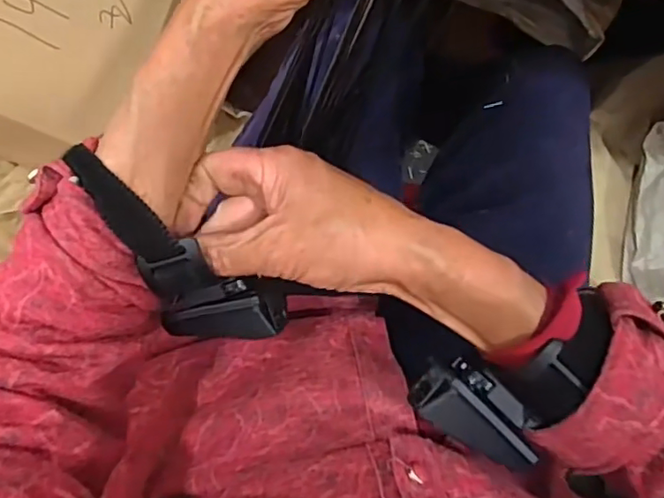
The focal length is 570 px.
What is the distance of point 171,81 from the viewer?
266 mm

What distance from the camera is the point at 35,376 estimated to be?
25.2 centimetres

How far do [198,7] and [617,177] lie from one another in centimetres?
70.5

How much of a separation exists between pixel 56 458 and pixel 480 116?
45.4 cm

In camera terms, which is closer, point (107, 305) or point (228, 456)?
point (107, 305)

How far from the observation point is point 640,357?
0.269 m

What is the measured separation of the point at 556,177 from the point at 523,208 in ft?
0.151

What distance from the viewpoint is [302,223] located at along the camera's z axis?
0.902 feet

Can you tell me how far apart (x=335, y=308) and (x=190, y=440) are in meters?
0.137

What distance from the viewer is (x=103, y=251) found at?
0.269 m

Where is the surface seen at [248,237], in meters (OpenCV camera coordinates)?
(-0.042, -0.007, 0.283)

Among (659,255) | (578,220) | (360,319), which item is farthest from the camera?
(659,255)

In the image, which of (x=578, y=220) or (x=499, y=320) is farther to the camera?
(x=578, y=220)

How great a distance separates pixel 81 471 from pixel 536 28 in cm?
73.8

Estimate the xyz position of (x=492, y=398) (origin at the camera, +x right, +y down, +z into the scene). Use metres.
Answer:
(0.080, 0.073, 0.299)

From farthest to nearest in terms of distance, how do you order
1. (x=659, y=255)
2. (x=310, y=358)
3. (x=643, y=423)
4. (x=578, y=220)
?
(x=659, y=255) → (x=578, y=220) → (x=310, y=358) → (x=643, y=423)

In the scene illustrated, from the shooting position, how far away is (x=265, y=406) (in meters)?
0.346

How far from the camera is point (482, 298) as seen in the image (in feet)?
0.881

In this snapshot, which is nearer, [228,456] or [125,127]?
[125,127]

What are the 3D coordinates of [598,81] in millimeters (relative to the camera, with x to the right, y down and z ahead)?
(389, -246, 807)

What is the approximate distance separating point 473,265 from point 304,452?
14.5 cm

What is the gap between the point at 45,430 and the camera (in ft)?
0.814

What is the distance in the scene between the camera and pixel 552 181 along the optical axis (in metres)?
0.477
